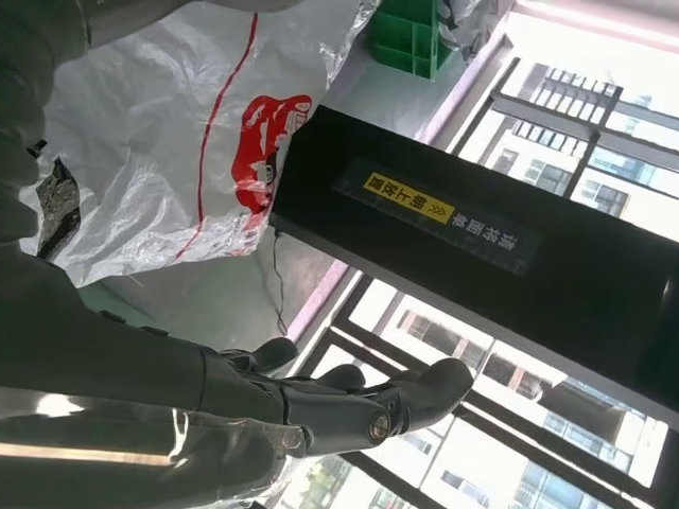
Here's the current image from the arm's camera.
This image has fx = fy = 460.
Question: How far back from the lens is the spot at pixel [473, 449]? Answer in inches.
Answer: 94.8 inches

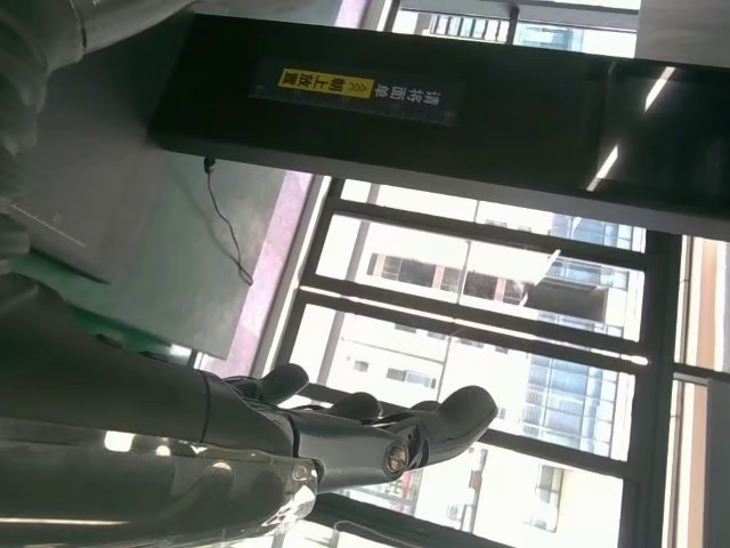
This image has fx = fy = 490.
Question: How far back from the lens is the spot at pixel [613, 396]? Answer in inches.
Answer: 94.1 inches

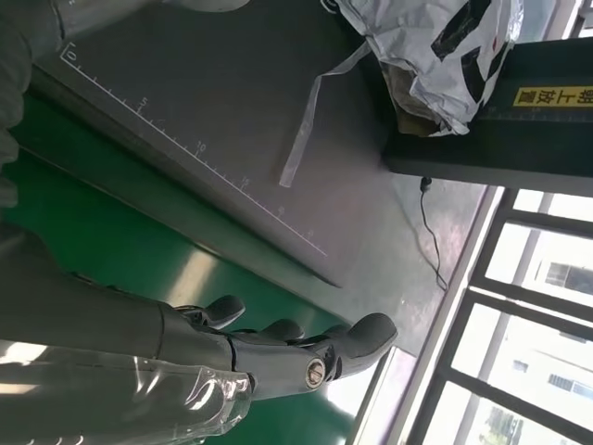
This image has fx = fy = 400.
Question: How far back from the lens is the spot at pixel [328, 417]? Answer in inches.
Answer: 24.0 inches

